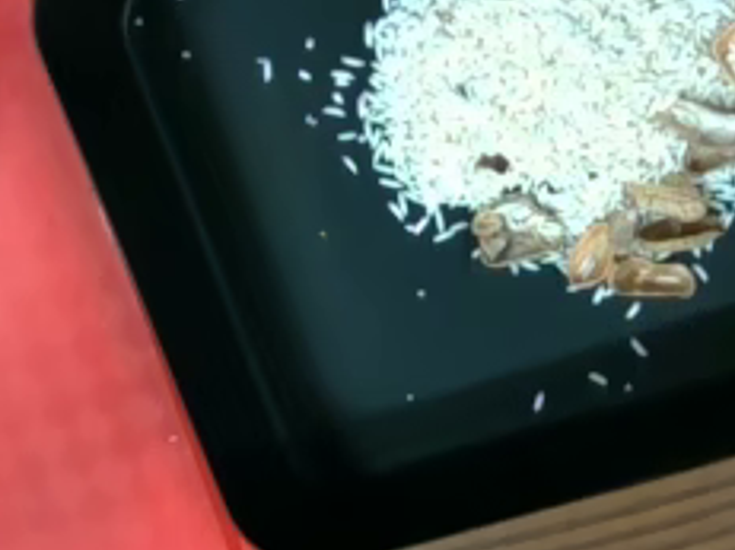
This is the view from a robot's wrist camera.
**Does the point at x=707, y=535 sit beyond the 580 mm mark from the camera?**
no

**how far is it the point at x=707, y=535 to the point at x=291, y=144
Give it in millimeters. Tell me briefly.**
Estimated: 176 mm.

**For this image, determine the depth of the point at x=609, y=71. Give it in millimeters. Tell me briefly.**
Roughly 284 mm.

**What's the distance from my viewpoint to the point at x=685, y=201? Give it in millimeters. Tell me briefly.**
Maybe 289 mm.

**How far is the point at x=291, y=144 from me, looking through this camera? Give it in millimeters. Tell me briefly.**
307 mm.

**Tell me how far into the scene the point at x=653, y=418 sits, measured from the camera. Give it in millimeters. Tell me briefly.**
Maybe 305 mm.

